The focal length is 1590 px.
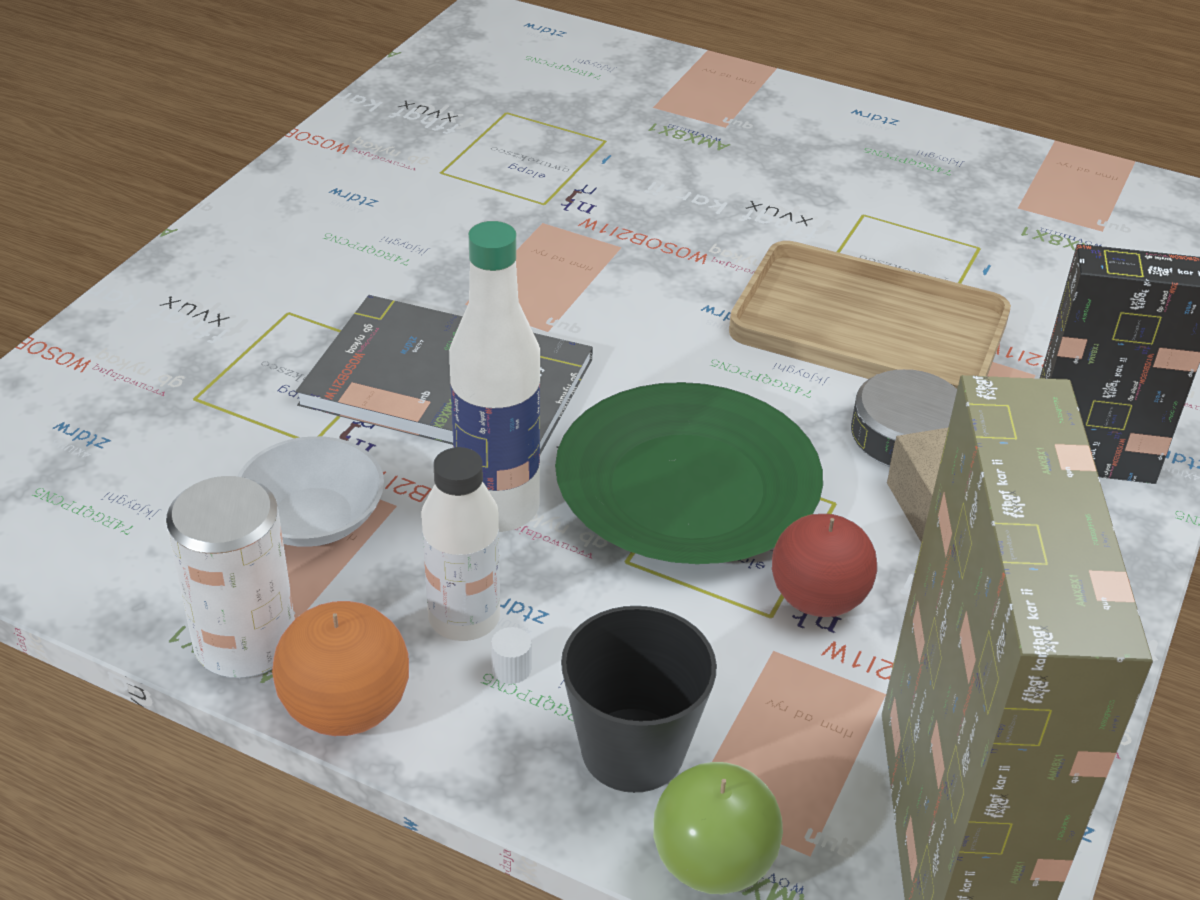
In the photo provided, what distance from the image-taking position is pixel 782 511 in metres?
1.123

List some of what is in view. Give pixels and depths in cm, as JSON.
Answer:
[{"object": "box", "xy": [1010, 652], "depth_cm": 69.6}, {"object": "cap", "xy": [511, 655], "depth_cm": 99.9}]

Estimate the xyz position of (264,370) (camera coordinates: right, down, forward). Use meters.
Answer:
(-0.263, -0.062, 1.242)

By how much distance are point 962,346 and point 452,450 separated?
0.501 metres

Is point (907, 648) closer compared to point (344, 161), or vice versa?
point (907, 648)

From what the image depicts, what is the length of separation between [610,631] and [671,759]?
0.278ft

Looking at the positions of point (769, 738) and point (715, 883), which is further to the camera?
point (769, 738)

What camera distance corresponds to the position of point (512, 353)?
1021 millimetres

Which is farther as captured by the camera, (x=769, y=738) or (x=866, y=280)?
(x=866, y=280)

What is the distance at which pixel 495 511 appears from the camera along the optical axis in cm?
99.2

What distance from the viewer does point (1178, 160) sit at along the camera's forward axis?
2915 millimetres

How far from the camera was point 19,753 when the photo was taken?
1.854m

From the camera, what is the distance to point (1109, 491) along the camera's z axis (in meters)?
1.167

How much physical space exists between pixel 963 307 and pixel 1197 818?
84.0 centimetres

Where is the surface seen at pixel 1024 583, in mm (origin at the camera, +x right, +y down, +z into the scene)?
(190, 60, 709)

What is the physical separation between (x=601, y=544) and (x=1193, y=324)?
0.431m

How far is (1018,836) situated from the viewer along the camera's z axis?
0.766 m

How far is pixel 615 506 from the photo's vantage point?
3.712 feet
